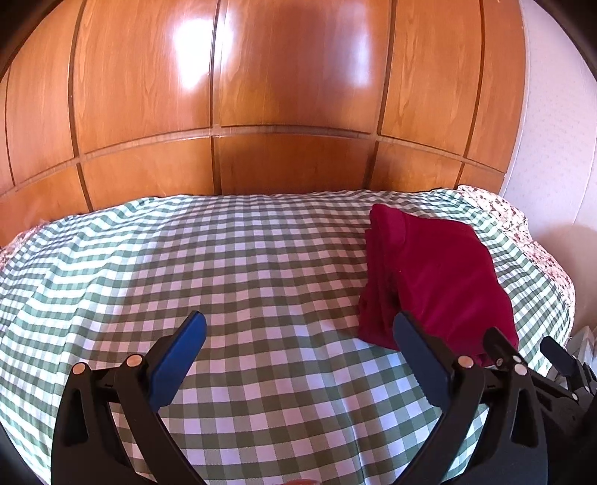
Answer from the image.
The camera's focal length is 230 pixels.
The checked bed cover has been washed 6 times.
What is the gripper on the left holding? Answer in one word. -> Nothing
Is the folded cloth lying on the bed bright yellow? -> No, it's dark red.
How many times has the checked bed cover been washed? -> The checked bed cover has been washed 6 times.
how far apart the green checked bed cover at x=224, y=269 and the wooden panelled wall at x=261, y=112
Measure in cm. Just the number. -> 34.9
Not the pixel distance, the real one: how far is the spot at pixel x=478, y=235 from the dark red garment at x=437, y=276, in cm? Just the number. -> 39.1
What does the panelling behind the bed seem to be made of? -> Varnished wood.
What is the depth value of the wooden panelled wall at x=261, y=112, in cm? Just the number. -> 42.5
